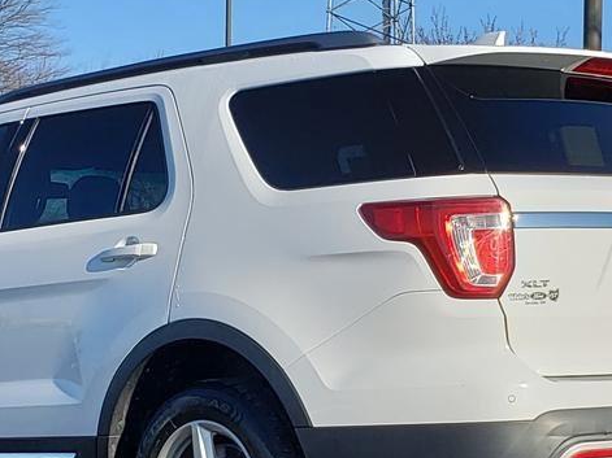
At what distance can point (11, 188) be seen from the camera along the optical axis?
6.29 meters

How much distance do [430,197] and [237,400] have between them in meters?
0.98

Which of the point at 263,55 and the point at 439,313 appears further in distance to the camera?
the point at 263,55

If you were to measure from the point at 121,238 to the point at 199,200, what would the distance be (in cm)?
36

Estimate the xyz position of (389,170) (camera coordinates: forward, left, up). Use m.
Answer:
(5.04, -0.27, 0.19)

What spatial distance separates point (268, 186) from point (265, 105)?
1.22ft

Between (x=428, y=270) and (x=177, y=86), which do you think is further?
(x=177, y=86)

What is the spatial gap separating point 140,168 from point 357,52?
38.5 inches

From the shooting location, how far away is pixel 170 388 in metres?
5.64

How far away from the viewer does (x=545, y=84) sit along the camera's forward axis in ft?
17.6

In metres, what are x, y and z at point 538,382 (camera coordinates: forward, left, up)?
(4.80, -0.71, -0.47)

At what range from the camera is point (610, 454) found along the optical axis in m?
4.87

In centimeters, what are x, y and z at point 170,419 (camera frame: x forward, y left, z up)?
(541, 47, -66)

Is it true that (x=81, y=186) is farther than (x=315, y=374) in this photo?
Yes

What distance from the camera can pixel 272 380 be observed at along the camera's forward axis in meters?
5.09

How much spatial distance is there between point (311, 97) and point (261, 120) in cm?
21

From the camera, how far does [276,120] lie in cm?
548

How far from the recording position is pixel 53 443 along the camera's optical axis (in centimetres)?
574

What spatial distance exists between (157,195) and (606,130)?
1600mm

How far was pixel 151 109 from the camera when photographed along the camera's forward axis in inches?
233

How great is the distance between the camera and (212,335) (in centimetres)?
526
